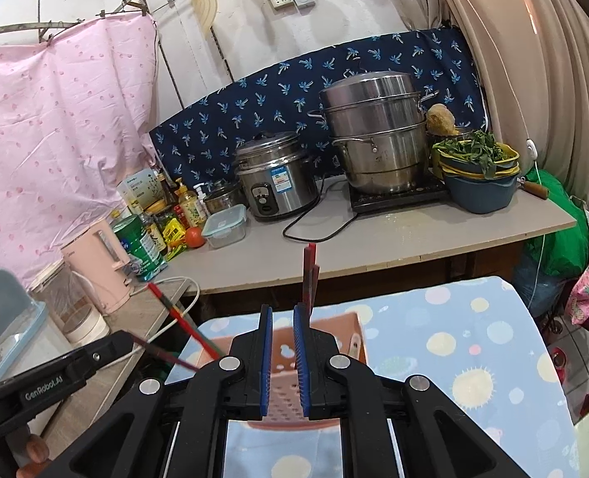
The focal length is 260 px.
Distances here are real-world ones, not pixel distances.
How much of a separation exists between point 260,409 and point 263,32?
1.231 meters

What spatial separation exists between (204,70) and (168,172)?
534mm

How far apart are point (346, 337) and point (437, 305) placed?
0.219 metres

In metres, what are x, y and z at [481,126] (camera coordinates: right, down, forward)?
(0.682, -0.412, 0.689)

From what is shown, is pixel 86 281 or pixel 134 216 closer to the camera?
pixel 86 281

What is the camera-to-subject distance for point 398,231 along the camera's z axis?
0.580m

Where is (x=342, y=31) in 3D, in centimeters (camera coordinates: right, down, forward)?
(21.3, -87.0, 80.6)

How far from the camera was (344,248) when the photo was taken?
1.931 feet

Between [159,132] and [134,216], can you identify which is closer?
[134,216]

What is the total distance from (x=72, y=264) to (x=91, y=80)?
0.764m

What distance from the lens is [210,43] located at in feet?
2.902

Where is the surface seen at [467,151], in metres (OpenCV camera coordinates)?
(0.407, -0.207, 0.480)

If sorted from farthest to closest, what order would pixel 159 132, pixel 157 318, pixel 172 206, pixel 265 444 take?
1. pixel 159 132
2. pixel 172 206
3. pixel 157 318
4. pixel 265 444

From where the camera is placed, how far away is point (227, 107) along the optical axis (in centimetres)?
93.9

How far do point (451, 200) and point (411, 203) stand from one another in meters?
0.124

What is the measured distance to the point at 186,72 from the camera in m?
0.963

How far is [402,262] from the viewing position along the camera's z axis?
0.493 meters

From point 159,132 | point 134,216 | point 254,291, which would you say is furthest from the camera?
point 159,132

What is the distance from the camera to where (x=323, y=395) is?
6.6 centimetres

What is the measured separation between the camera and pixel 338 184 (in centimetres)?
100.9

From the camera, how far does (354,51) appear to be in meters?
0.756

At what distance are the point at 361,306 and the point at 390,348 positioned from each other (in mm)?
112

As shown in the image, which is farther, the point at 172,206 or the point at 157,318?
the point at 172,206
